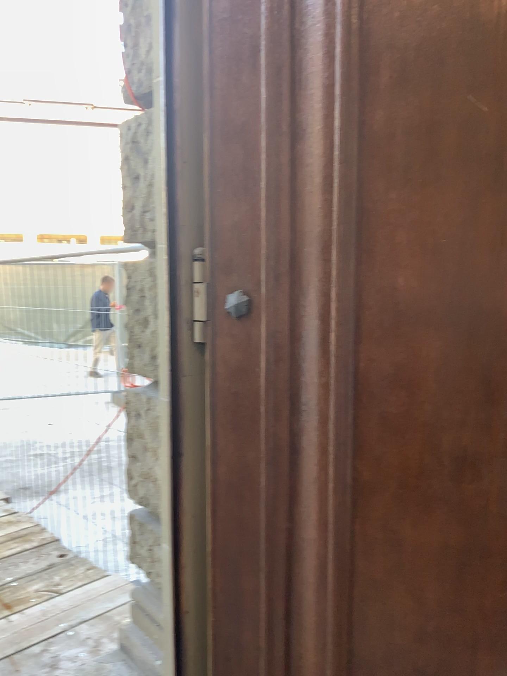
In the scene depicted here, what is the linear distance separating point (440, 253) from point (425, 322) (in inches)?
5.5

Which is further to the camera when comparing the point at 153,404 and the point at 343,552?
the point at 153,404

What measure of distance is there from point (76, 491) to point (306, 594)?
12.4ft

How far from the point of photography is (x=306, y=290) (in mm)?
1236

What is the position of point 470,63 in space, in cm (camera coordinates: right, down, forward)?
(41, -51, 107)

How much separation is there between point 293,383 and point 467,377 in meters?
0.37

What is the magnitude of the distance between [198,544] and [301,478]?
1.16 ft

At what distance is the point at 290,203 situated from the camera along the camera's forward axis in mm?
1240

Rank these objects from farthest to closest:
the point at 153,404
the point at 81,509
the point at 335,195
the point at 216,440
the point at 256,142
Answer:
the point at 81,509
the point at 153,404
the point at 216,440
the point at 256,142
the point at 335,195

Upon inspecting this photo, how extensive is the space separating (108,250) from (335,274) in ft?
6.35

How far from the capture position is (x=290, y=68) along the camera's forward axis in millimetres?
1209

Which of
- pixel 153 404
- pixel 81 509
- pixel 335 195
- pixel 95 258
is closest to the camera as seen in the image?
pixel 335 195

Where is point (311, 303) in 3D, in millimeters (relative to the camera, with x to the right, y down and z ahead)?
(128, -58, 1221)

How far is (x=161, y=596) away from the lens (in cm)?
179

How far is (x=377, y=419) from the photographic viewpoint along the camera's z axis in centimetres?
120

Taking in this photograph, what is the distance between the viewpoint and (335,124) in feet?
3.77

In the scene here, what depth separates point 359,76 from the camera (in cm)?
114

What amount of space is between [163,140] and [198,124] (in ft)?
0.35

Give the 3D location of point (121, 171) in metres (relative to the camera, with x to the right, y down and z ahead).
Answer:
(-0.48, -0.58, 2.06)

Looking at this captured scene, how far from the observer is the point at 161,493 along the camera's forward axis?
2031 millimetres

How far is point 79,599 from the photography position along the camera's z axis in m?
2.68

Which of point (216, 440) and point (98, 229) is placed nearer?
point (216, 440)
